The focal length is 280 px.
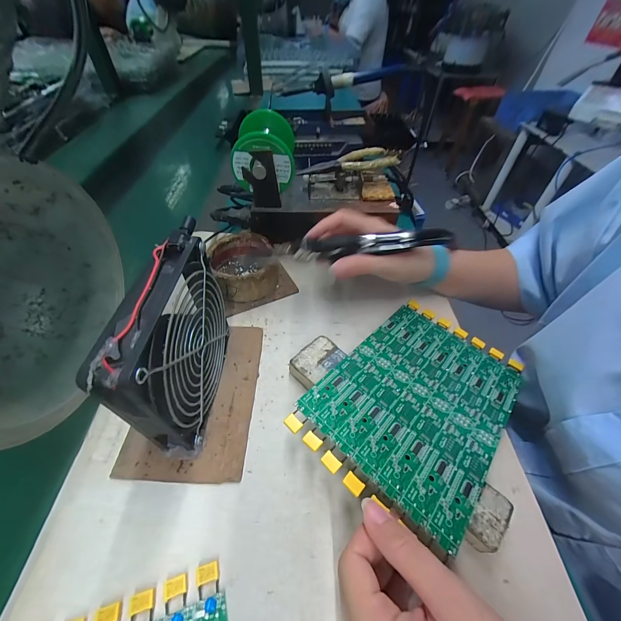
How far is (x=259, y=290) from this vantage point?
1.048ft

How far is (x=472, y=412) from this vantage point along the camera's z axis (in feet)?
0.771

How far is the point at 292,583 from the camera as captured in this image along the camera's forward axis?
0.178 m

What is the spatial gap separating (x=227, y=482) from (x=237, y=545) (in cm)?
3.9

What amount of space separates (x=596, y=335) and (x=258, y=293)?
291 mm

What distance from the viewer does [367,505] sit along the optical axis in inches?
6.75

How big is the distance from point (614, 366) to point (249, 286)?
0.987 ft

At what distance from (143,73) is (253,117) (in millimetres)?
885

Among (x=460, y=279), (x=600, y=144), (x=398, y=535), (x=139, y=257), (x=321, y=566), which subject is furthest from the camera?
(x=600, y=144)

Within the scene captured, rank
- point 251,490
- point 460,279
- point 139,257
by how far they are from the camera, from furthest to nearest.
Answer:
point 139,257, point 460,279, point 251,490

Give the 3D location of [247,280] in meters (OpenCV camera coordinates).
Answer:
(-0.066, -0.032, 0.298)

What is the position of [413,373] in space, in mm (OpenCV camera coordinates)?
(94, 57, 257)

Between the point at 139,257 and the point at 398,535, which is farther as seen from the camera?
the point at 139,257

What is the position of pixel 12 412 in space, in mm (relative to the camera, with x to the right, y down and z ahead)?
(-186, 64, 176)

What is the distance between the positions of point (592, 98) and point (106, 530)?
6.843 feet

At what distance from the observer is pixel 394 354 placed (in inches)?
10.63

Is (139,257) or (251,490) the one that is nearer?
(251,490)

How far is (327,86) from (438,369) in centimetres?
41.9

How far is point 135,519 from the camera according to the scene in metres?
0.197

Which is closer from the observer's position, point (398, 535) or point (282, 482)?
point (398, 535)

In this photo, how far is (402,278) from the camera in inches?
11.71

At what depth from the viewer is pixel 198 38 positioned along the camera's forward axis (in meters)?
1.544

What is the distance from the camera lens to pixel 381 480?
18.8 cm
